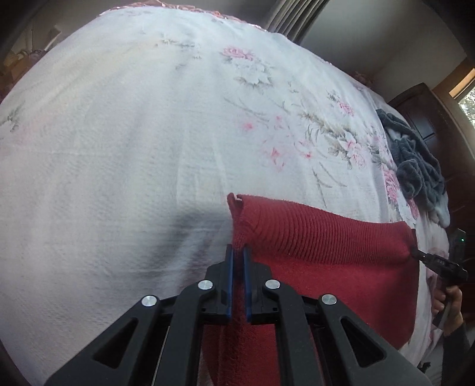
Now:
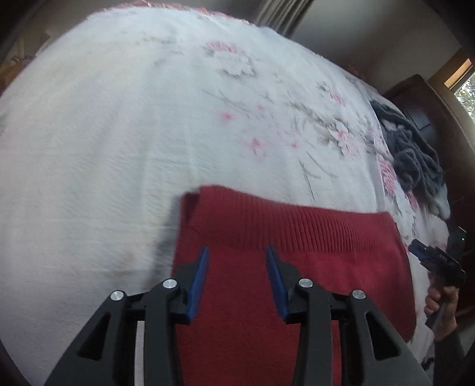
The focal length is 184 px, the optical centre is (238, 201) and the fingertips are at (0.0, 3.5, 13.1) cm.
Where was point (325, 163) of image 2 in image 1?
[335, 172]
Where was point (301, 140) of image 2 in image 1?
[314, 150]
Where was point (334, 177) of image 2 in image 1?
[343, 186]
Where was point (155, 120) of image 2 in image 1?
[182, 126]
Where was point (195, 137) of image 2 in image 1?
[221, 145]
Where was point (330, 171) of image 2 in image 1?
[340, 180]
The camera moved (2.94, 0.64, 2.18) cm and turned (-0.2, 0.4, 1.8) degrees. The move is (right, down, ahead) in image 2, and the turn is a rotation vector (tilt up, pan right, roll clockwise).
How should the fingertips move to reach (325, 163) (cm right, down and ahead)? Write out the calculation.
In image 1: (335, 172)
Lens distortion: too large to triangulate
Depth ≈ 31.4 cm
Right of the camera ≈ 16.4 cm
Down from the camera ≈ -7.3 cm
Offset = (right, down, depth) - fingertips = (16.4, -7.3, 31.4) - (0.0, 3.5, 13.1) = (16.4, -10.8, 18.3) cm
Would closing now pinch that exact spot? no
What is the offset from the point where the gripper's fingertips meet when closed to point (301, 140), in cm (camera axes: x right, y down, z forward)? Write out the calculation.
In image 1: (314, 150)
Lens distortion: too large to triangulate
Depth ≈ 31.6 cm
Right of the camera ≈ 11.8 cm
Down from the camera ≈ -11.4 cm
Offset = (right, down, depth) - fingertips = (11.8, -11.4, 31.6) - (0.0, 3.5, 13.1) = (11.8, -14.9, 18.5) cm
Would closing now pinch that exact spot? no
